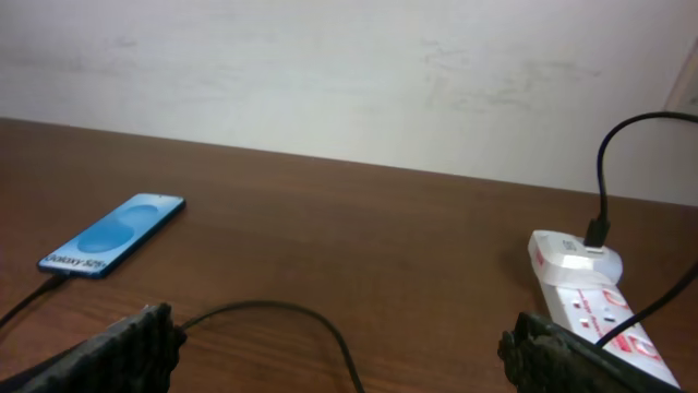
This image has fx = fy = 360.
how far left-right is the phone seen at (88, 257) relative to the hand For the phone seen at (88, 257): 0.269 meters to the left.
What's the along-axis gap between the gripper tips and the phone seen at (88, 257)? About 0.231 meters along the axis.
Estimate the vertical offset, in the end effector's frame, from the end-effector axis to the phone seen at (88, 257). The gripper's vertical error to the phone seen at (88, 257), expressed in its own frame, is 0.139 meters down.
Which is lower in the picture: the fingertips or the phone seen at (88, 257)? The fingertips are lower in the picture.
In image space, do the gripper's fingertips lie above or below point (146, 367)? In the picture, the gripper's fingertips are above point (146, 367).
